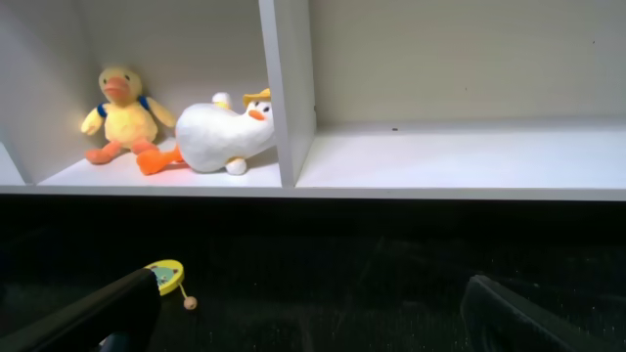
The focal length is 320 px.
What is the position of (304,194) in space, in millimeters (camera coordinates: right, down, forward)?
(-7, 15, 321)

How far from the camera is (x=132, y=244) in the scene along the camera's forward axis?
411 millimetres

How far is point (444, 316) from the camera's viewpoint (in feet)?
0.906

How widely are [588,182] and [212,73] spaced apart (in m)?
0.439

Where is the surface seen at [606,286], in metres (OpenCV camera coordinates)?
(0.269, 0.097, 0.290)

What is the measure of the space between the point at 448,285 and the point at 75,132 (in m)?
0.484

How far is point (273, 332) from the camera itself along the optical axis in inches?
10.87

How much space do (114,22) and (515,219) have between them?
57.0 cm

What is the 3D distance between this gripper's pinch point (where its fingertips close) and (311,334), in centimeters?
20.0

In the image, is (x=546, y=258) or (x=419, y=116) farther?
(x=419, y=116)

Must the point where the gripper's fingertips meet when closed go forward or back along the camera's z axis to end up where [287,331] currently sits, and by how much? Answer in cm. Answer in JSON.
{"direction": "forward", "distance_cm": 17.7}

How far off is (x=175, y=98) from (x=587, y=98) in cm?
55.7

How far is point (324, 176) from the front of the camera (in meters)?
0.334

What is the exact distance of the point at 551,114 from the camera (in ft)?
1.402

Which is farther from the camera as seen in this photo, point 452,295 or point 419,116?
point 419,116

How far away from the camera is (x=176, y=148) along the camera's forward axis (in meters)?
0.365

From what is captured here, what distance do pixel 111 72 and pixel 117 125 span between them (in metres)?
0.069

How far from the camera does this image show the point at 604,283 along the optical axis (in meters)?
0.293

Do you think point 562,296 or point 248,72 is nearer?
point 562,296

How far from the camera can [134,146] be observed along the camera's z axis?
422 millimetres

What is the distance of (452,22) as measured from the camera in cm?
39.5

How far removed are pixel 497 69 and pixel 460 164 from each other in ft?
0.563

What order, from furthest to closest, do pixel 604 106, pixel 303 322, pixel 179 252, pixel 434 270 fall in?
pixel 604 106 → pixel 179 252 → pixel 434 270 → pixel 303 322

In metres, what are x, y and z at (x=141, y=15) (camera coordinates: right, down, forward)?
(-0.223, -0.215, 0.417)

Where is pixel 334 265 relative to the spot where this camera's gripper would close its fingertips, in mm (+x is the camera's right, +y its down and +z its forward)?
(24, 62, 243)

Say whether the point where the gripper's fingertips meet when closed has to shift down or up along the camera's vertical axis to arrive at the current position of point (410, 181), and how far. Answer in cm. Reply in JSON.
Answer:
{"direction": "up", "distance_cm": 2.8}

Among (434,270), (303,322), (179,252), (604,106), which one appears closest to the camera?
(303,322)
